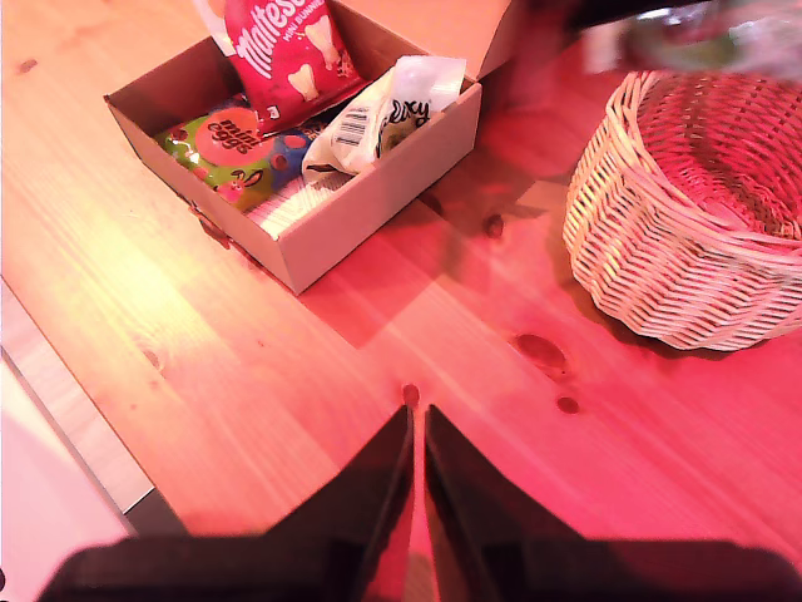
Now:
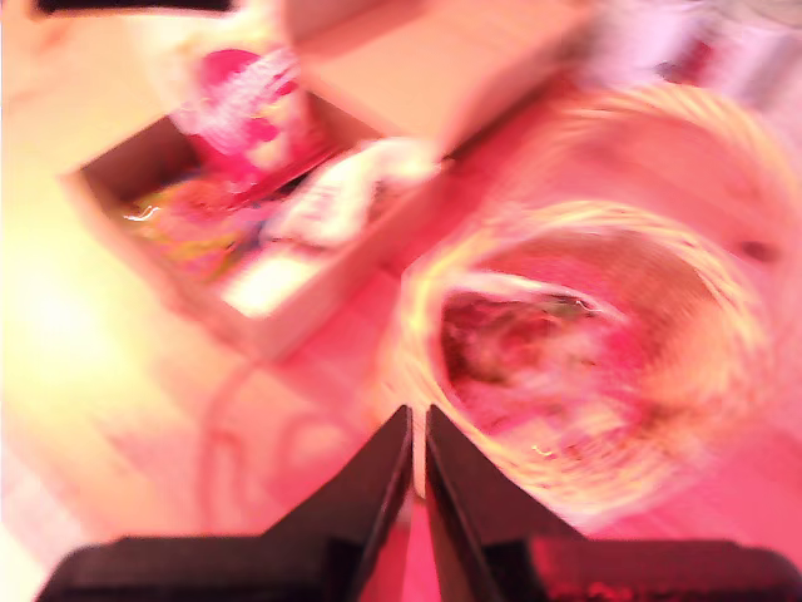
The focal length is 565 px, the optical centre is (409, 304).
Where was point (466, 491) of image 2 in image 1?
on the gripper
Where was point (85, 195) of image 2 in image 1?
[133, 115]
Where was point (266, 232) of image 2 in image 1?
[300, 160]
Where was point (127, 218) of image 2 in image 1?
[171, 141]
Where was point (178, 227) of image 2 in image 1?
[218, 151]
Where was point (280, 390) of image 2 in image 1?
[308, 316]
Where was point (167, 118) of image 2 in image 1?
[211, 38]
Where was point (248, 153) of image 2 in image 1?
[286, 76]
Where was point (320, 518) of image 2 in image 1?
on the gripper
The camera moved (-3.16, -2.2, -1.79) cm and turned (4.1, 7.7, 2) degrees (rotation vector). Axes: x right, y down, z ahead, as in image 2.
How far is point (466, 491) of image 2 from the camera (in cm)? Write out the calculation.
Same point in image 1: it moves with the camera, so can't triangulate
Estimated depth: about 9.1 cm
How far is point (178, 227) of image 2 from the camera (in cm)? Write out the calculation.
Same point in image 1: (218, 151)
Lens distortion: small
Corrected for the turn = (218, 151) rotated by (-4.1, -7.7, -2) degrees = (128, 195)
Parallax in x = 128 - 178 = -50 px
Pixels from centre = 128 - 409 = -281 px
Depth = (focal length * move right - pixels from centre * move ahead) / parallax = (565 * (-3.16) - (-281) * (-1.79)) / (-50) = (-1785.4 - 502.99) / (-50) = -2288.39 / (-50) = 45.8 cm
